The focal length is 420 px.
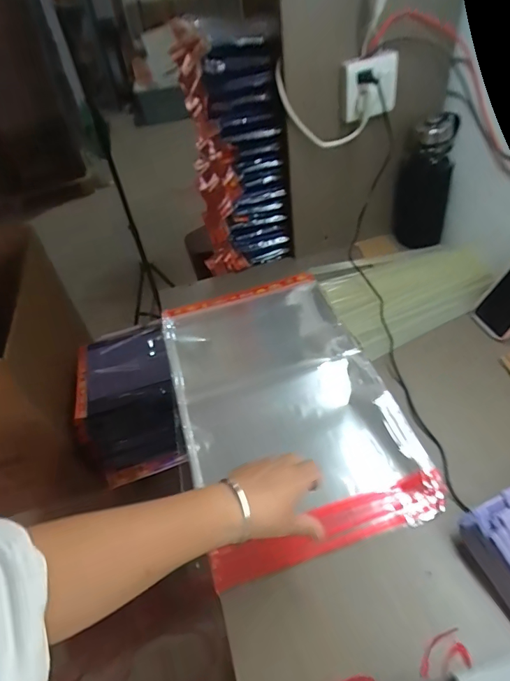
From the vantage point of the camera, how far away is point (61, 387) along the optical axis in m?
1.039

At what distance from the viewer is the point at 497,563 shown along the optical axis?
45.0 centimetres

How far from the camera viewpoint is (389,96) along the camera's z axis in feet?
2.250

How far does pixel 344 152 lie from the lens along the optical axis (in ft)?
2.469

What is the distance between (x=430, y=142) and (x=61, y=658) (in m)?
1.416

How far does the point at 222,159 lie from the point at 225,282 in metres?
0.248

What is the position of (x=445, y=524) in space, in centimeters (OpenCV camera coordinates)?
(22.6, 21.8, 49.8)

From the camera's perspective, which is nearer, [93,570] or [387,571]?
[93,570]

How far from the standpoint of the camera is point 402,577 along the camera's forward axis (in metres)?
0.470

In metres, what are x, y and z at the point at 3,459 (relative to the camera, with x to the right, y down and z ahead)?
(-0.644, 0.305, 1.075)

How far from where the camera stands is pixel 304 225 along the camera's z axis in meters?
0.868

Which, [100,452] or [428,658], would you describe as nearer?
[428,658]

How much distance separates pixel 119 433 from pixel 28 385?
1.001 feet

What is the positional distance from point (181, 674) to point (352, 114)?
1.295 meters

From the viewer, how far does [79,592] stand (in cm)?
31.1

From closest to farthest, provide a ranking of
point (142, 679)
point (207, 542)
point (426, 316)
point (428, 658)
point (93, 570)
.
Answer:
point (93, 570), point (207, 542), point (428, 658), point (426, 316), point (142, 679)

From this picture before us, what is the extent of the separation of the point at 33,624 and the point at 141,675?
102.4 centimetres

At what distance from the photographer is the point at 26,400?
3.372ft

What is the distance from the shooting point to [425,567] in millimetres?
472

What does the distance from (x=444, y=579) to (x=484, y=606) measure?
0.137ft

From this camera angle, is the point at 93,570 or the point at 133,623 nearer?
the point at 93,570

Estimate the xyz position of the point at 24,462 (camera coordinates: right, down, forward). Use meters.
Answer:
(-0.599, 0.317, 1.092)

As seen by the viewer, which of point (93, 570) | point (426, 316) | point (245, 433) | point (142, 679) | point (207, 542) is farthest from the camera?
point (142, 679)
